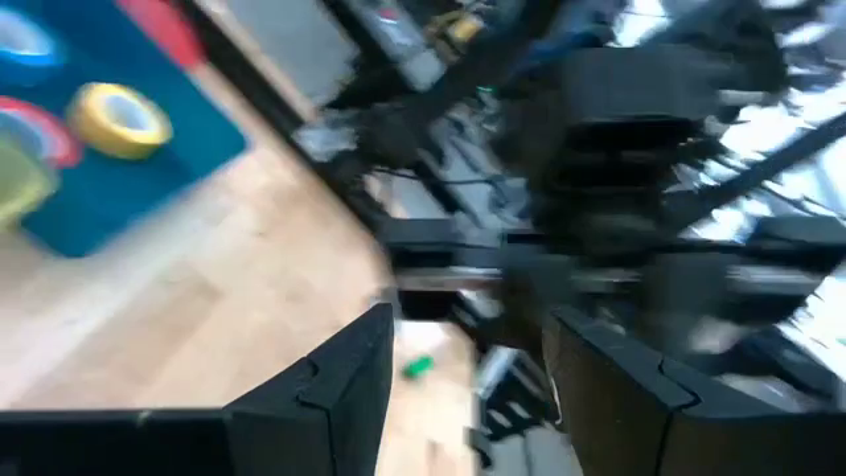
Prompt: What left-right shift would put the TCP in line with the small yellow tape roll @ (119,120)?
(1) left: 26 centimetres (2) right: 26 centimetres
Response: (1)

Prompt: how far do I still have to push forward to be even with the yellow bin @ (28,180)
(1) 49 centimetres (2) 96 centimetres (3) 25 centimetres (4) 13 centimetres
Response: (4)

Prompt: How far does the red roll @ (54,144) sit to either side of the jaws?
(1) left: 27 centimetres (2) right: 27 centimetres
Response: (1)

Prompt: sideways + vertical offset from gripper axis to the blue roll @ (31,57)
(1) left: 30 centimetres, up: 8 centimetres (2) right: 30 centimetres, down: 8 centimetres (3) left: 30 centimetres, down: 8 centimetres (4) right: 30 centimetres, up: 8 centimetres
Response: (1)

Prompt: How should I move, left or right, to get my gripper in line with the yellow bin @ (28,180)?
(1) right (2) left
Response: (2)

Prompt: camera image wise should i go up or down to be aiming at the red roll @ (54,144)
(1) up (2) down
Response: (1)

